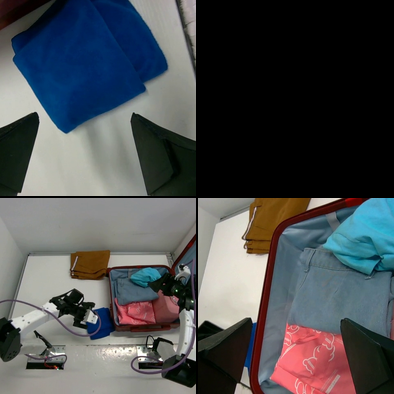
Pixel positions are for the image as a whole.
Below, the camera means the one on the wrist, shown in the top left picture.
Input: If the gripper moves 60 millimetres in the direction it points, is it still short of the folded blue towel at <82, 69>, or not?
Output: Yes.
